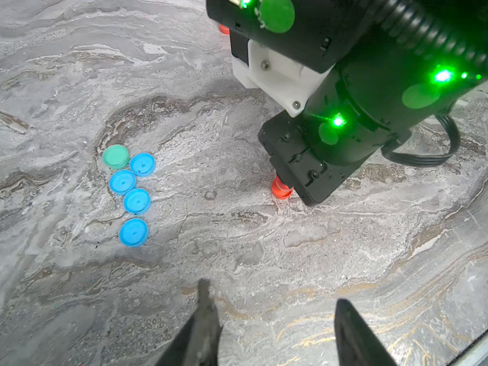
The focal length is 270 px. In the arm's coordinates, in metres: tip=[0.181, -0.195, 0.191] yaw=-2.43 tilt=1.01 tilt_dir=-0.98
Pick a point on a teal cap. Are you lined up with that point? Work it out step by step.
Teal cap: pixel (115, 156)
Spot straight below the gripper: (240, 324)
Error right in the image ≈ -0.152 m
Error up in the image ≈ 0.155 m
Image right, in the arm's axes = (cos(yaw), sin(yaw)) = (cos(-2.43), sin(-2.43)) = (-0.757, -0.653)
Image up, in the arm's axes = (-sin(yaw), cos(yaw)) = (0.653, -0.757)
Move = error right · image right + error up · image up = -0.152 · (-0.757, -0.653) + 0.155 · (0.653, -0.757) = (0.216, -0.018) m
Goal = tip + move = (0.181, -0.195) + (0.216, -0.018) = (0.397, -0.213) m
Length of the move = √(0.216² + (-0.018)²) = 0.217 m
Lined up (within 0.02 m)? 0.217 ≥ 0.02, so no
